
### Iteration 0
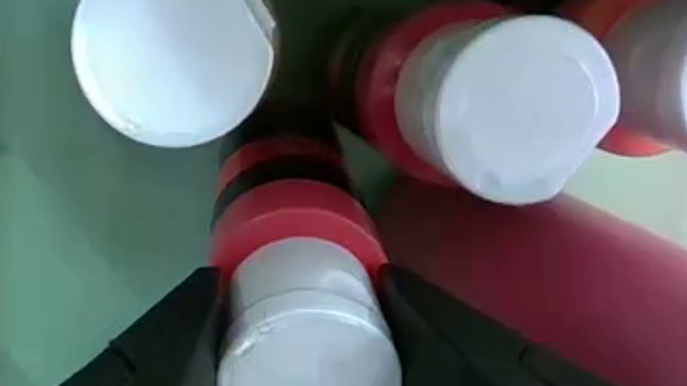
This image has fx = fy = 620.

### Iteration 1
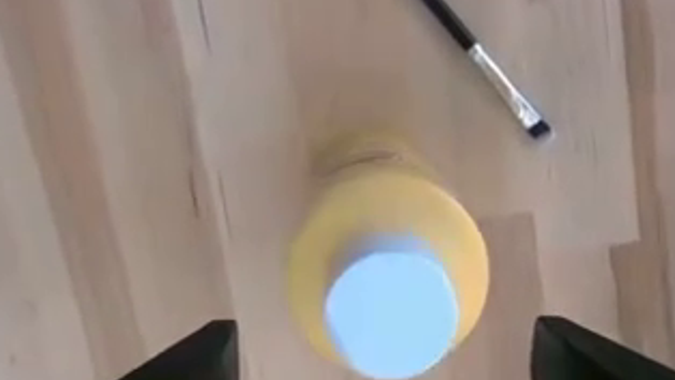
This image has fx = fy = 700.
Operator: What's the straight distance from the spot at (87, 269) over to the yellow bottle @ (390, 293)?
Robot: Close to 206 millimetres.
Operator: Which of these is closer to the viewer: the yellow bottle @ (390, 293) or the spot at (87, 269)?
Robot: That's the yellow bottle @ (390, 293).
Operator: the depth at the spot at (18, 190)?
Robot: About 297 millimetres.
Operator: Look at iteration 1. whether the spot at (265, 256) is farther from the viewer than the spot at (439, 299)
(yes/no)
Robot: Yes.
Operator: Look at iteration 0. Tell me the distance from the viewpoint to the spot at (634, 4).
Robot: Maybe 109 millimetres.
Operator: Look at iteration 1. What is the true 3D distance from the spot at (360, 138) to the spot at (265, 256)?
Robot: Just about 65 millimetres.
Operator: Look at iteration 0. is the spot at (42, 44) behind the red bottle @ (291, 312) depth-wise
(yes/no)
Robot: Yes.
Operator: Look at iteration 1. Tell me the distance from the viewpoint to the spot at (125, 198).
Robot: Depth: 297 millimetres.
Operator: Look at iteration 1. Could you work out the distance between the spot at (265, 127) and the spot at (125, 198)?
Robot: Straight line: 67 millimetres.
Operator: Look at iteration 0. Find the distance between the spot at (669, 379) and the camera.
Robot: Somewhere near 83 millimetres.
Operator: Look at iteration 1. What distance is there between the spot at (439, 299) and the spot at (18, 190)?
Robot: About 227 millimetres.
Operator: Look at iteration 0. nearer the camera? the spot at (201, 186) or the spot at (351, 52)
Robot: Pretty sure it's the spot at (351, 52).
